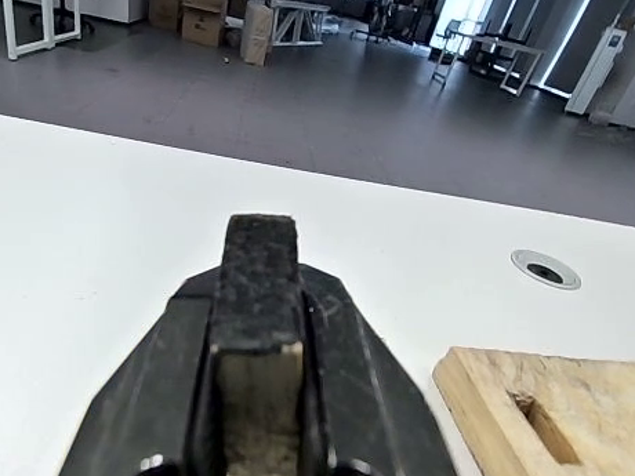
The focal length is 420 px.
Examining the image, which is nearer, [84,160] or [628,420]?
[628,420]

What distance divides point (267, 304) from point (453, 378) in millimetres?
190

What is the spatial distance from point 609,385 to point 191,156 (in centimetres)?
36.3

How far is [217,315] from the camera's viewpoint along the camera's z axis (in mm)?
64

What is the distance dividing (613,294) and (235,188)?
347mm

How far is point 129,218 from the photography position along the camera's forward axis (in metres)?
0.294

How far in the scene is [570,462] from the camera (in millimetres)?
194

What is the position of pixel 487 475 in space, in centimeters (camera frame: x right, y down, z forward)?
(7.6, 10.7, 19.3)

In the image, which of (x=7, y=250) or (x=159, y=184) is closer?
(x=7, y=250)

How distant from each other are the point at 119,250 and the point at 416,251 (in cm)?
23.7

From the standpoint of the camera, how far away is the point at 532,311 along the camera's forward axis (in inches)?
13.30

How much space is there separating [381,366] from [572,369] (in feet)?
0.749

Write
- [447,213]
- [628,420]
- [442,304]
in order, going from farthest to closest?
1. [447,213]
2. [442,304]
3. [628,420]

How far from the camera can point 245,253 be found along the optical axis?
0.253ft

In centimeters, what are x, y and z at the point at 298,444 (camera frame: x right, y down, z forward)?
(-0.3, 3.4, 6.7)

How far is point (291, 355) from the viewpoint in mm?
60

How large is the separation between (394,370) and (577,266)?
0.429m

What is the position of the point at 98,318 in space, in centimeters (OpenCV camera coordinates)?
(-11.7, 4.3, 21.2)

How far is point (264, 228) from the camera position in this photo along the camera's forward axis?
3.41 inches

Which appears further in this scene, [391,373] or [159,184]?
[159,184]

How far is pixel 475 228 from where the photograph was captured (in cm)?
44.2

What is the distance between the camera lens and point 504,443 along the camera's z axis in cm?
19.0

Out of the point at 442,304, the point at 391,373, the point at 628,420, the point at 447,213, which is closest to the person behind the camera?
the point at 391,373
